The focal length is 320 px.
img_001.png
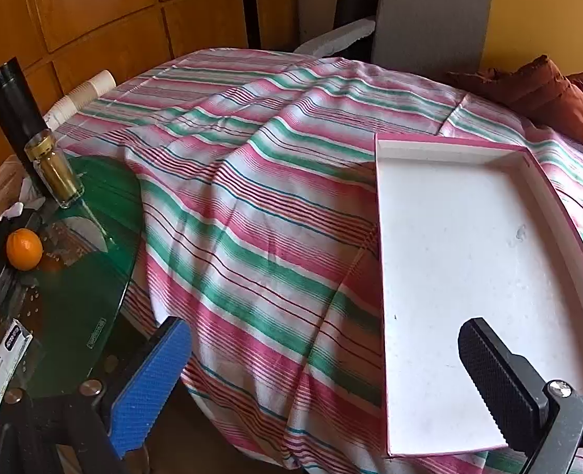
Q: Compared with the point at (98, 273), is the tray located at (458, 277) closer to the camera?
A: yes
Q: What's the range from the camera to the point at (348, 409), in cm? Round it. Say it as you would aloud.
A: eighteen centimetres
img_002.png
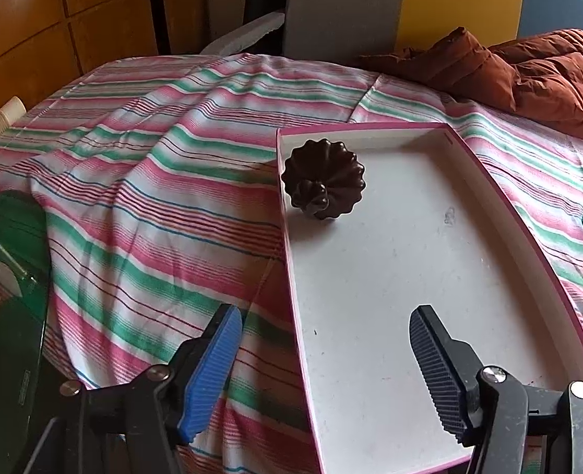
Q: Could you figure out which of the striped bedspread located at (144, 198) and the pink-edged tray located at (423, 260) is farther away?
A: the striped bedspread
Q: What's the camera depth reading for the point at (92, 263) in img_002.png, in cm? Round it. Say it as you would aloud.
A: twenty-four centimetres
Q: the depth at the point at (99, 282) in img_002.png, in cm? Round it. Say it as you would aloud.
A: twenty-three centimetres
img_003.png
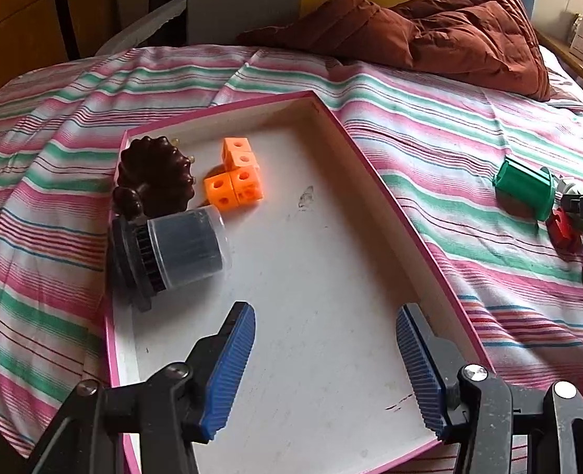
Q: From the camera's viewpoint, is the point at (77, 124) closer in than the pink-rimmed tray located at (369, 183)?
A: no
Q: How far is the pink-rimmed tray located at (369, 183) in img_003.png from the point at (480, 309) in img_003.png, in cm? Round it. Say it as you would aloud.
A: twelve centimetres
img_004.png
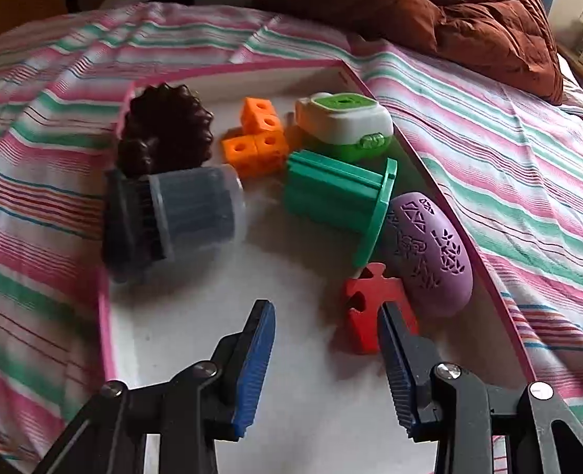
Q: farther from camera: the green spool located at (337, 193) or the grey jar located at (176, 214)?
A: the green spool
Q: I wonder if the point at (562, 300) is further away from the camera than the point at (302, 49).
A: no
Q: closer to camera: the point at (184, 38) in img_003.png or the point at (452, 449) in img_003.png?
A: the point at (452, 449) in img_003.png
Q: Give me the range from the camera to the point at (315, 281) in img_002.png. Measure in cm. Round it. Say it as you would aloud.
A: twenty-three centimetres
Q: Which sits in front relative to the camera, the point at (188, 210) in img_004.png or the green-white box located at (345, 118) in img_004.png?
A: the point at (188, 210) in img_004.png
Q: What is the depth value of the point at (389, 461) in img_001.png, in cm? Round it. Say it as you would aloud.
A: sixteen centimetres
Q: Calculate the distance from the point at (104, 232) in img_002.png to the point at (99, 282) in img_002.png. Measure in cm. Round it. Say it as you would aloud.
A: six centimetres
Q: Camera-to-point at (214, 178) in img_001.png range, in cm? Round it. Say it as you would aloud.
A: thirty-three centimetres
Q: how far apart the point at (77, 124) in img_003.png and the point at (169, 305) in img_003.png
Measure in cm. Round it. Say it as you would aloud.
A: thirty centimetres
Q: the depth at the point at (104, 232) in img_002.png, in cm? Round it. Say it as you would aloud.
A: twenty-seven centimetres
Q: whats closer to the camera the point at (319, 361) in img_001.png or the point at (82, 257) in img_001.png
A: the point at (319, 361) in img_001.png
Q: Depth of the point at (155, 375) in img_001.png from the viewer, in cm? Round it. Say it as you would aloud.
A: eight centimetres
